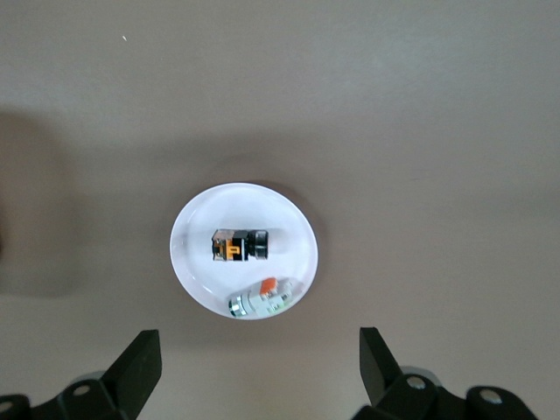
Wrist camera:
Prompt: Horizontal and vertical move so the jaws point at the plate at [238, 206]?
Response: left by 0.040 metres / up by 0.037 metres

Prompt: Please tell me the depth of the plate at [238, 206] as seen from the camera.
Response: 0.416 metres

